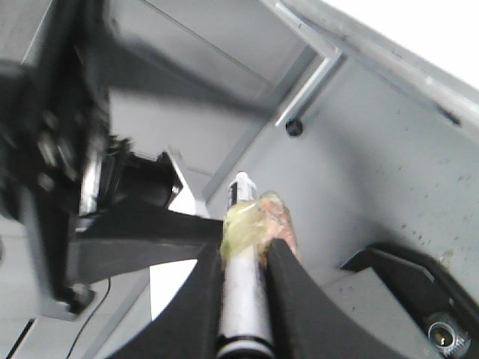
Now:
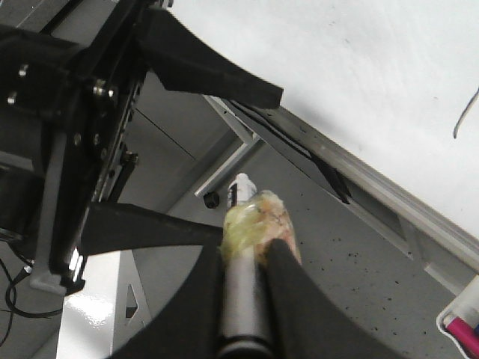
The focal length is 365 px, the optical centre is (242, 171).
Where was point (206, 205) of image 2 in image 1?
[289, 134]
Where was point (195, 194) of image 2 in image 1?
[276, 125]
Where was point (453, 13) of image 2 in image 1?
out of view
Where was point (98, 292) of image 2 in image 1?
hidden
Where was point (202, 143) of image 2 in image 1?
[278, 66]
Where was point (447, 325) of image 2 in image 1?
out of view
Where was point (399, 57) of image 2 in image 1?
out of view
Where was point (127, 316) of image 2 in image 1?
hidden
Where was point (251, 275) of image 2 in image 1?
moved
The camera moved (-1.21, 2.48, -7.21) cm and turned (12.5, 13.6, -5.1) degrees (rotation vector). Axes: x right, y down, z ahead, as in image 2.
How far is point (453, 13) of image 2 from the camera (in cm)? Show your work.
Same point in image 1: out of view, so can't triangulate
Depth by eye ≈ 20.1 cm
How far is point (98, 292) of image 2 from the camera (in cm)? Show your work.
Same point in image 1: hidden, so can't triangulate
Depth by eye ≈ 50.8 cm
